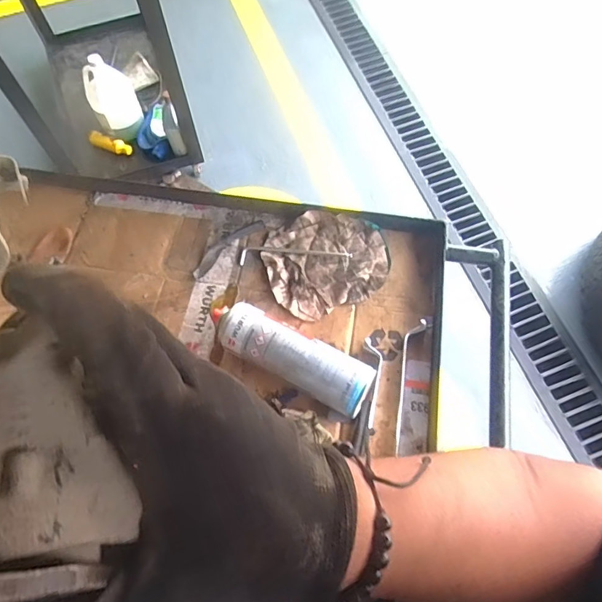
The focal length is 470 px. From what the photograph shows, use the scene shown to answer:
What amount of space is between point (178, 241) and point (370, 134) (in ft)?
4.04

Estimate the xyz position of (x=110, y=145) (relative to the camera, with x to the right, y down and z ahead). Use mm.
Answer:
(-667, -545, 1650)

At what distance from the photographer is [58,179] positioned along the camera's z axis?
29.88 inches

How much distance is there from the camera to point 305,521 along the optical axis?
0.17 metres

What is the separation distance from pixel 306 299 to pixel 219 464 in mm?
505

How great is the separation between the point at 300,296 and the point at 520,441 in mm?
1009

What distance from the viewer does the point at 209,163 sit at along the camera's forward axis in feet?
5.69

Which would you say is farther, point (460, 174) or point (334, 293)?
point (460, 174)

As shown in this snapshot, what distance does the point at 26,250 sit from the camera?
0.71 meters

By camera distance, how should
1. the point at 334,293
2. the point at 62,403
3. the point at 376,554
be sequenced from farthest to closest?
the point at 334,293
the point at 376,554
the point at 62,403

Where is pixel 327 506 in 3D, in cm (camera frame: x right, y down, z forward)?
(1.0, 7.9, 18.1)

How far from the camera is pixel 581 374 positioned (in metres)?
1.38

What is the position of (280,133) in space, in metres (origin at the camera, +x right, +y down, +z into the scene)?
(-0.079, -0.656, 1.845)

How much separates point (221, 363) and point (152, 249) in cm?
21.2

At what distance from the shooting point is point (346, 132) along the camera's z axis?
1.72m

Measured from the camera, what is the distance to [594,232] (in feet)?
6.50

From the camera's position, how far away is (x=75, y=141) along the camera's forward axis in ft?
5.46

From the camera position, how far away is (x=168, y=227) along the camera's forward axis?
2.349 feet

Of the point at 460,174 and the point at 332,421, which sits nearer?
the point at 332,421

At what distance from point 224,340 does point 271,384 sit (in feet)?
0.28

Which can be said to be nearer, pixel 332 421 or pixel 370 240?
pixel 332 421

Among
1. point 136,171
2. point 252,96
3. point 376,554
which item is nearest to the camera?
point 376,554

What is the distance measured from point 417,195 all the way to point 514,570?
151.7 centimetres
